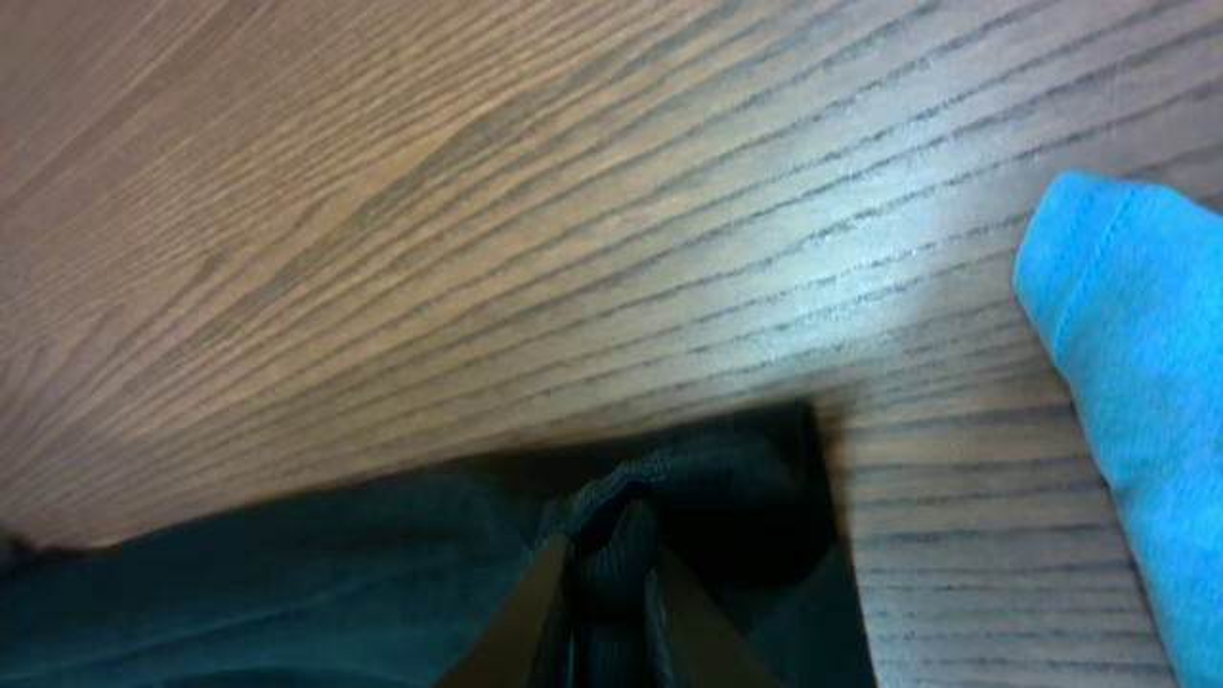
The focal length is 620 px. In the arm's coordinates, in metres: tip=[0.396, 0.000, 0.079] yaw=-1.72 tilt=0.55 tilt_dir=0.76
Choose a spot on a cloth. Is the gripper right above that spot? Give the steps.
Cloth: pixel (1118, 264)
Where the gripper would land: (734, 448)
Gap right in the image ≈ 0.077 m
Gap up in the image ≈ 0.048 m
Image right, in the arm's axes = (cos(yaw), sin(yaw)) = (cos(-1.72), sin(-1.72)) = (-0.149, -0.989)
Image up, in the arm's axes = (-sin(yaw), cos(yaw)) = (0.989, -0.149)
Move = gap right × image right + gap up × image up = 0.077 × (-0.149, -0.989) + 0.048 × (0.989, -0.149) = (0.036, -0.083) m
Goal = tip + move = (0.396, 0.000) + (0.036, -0.083) = (0.432, -0.083) m
Distance to move = √(0.036² + (-0.083)²) = 0.090 m
Lined up (within 0.02 m)? 0.090 ≥ 0.02, so no
